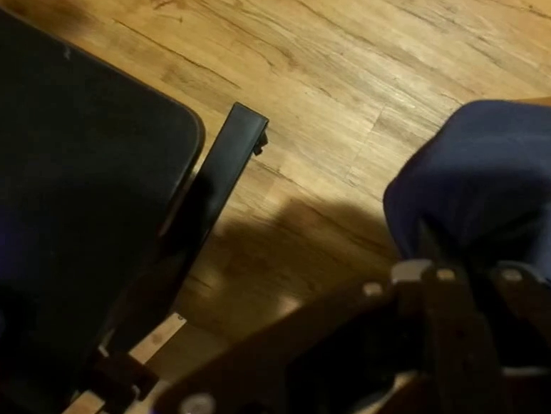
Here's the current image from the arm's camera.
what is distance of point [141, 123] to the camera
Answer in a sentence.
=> The depth is 12.6 inches.
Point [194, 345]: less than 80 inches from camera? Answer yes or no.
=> Yes.
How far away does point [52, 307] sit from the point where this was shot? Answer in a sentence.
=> Its depth is about 13.2 inches.
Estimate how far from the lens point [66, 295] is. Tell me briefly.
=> 13.1 inches, roughly.
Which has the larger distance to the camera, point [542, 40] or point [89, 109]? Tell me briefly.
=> Farther: point [542, 40]
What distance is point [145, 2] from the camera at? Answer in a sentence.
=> That's 42.7 inches.
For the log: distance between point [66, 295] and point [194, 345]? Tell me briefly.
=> Around 32.4 inches.
